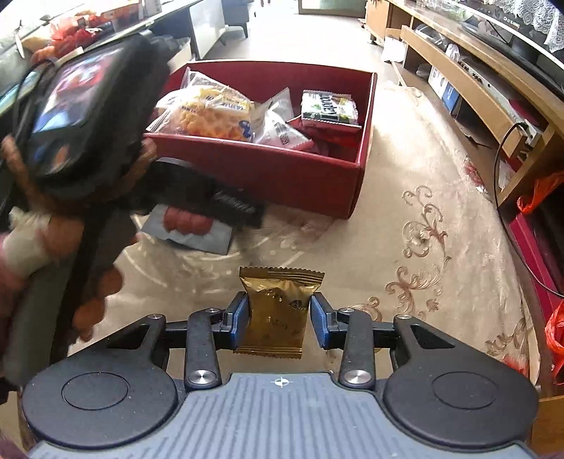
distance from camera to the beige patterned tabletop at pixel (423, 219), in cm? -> roughly 23.3 cm
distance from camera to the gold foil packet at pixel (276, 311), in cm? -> roughly 13.6 cm
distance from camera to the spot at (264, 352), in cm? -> roughly 13.7 cm
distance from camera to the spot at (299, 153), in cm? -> roughly 18.8 cm
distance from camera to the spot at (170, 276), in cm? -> roughly 22.1 cm
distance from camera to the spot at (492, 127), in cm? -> roughly 33.9 cm
